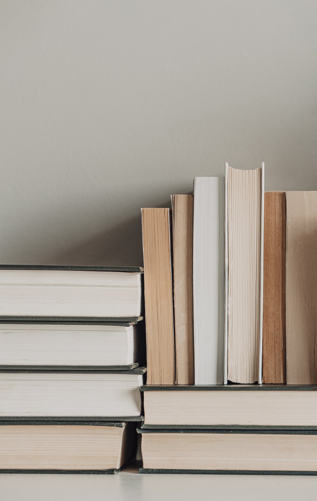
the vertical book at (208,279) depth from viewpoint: 24.3 inches
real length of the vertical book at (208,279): 7.9 inches
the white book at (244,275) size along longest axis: 8.1 inches
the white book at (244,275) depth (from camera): 24.1 inches
